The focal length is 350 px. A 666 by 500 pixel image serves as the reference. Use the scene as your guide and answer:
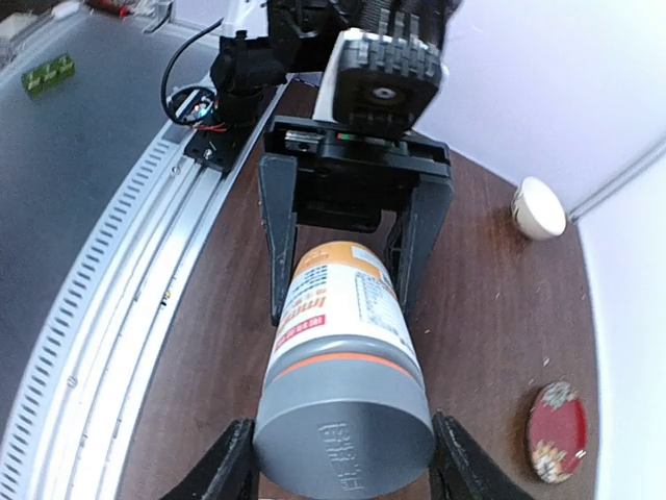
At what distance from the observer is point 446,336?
43.5 cm

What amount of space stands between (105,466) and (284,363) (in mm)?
303

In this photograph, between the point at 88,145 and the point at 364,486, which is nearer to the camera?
the point at 364,486

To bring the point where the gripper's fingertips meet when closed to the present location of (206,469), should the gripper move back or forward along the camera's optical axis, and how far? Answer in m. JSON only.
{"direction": "back", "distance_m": 0.027}

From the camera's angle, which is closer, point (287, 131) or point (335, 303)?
point (335, 303)

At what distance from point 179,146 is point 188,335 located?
24.8 cm

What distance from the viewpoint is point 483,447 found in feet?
1.24

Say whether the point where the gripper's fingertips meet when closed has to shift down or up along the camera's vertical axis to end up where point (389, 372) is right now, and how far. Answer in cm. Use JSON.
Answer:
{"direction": "up", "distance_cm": 2.3}

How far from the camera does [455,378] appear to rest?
41.0cm

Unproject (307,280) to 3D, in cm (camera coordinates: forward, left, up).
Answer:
(13.5, 1.2, -1.3)

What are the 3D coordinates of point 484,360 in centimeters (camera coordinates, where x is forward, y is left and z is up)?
(43.8, -20.0, -15.5)

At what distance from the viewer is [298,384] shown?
0.08 metres

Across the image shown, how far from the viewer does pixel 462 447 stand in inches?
2.84

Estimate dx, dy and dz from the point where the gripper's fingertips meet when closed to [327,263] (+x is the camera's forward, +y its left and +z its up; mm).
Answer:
(52, 6, 48)

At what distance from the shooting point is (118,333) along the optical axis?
299 millimetres

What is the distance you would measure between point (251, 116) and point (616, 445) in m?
0.82

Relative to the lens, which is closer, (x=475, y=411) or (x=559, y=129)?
(x=475, y=411)

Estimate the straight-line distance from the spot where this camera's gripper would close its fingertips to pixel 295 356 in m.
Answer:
0.03

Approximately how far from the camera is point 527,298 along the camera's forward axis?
52.4 centimetres

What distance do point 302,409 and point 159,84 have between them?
1.792ft

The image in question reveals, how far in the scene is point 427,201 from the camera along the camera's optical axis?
16.8 cm

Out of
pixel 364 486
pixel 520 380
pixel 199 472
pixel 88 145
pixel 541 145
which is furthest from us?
pixel 541 145

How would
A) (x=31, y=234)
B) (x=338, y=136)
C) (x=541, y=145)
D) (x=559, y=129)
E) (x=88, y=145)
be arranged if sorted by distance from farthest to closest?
(x=541, y=145) → (x=559, y=129) → (x=88, y=145) → (x=31, y=234) → (x=338, y=136)

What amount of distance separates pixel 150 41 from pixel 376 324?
65.3 cm

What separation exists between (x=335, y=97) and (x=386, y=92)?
0.02m

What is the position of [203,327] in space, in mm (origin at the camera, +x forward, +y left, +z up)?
(337, 138, -82)

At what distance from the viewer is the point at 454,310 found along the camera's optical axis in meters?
0.46
